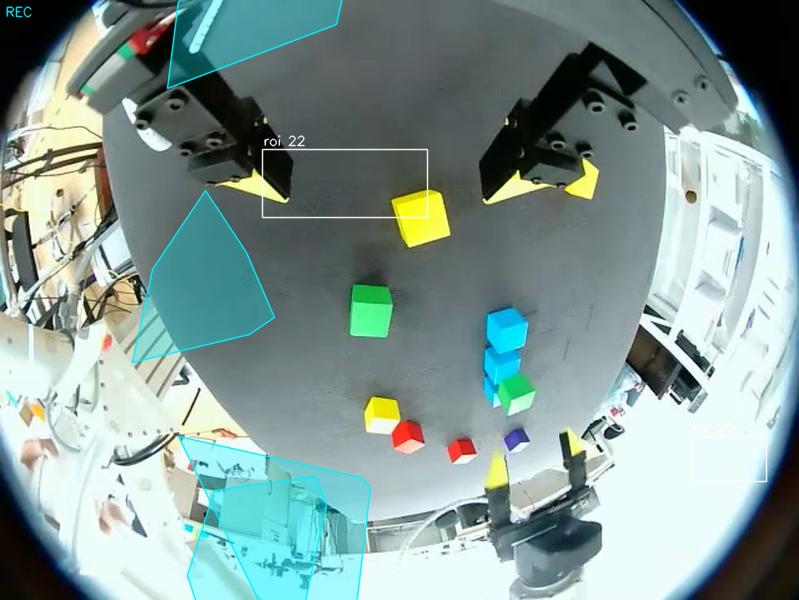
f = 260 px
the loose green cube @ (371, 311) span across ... 3.1 centimeters
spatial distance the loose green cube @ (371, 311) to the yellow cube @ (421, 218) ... 7.6 centimeters
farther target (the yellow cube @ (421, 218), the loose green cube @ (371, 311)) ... The loose green cube
